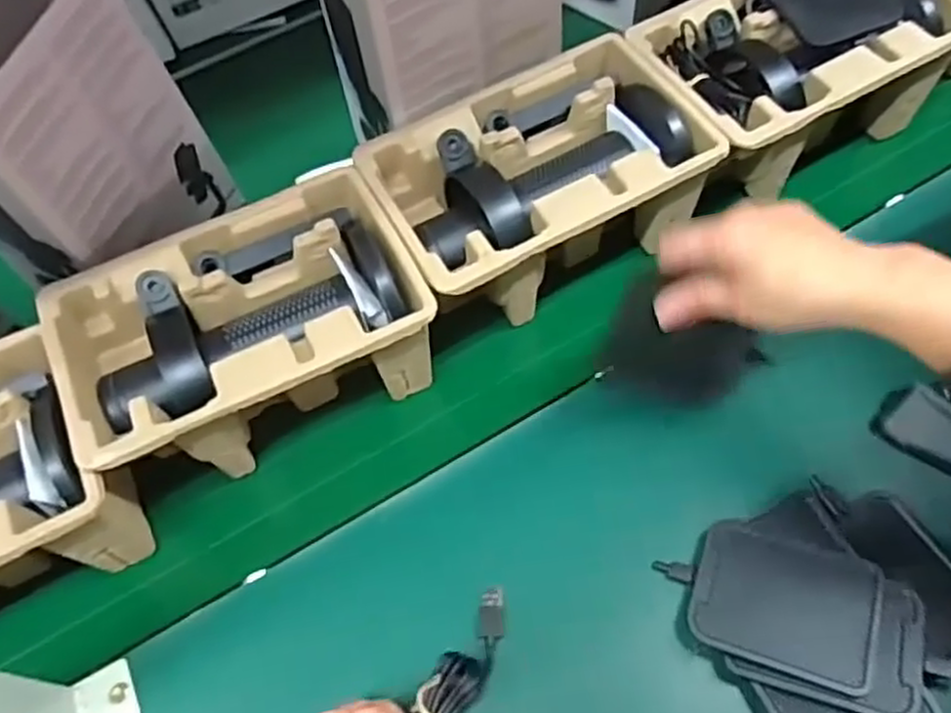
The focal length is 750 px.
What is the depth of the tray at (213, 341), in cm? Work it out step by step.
Edges: (64, 421), (421, 273)
Physical size ≈ 26.3 cm
Apparent size = sqrt((421 - 64)^2 + (421 - 273)^2) = 386 px
Distance from the camera = focal length * physical size / apparent size = 750 * 26.3 / 386 = 51.1 cm
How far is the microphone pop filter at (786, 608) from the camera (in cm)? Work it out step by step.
Edges: (695, 575), (877, 632)
Physical size ≈ 11.1 cm
Apparent size = sqrt((877 - 695)^2 + (632 - 575)^2) = 191 px
Distance from the camera = focal length * physical size / apparent size = 750 * 11.1 / 191 = 43.6 cm
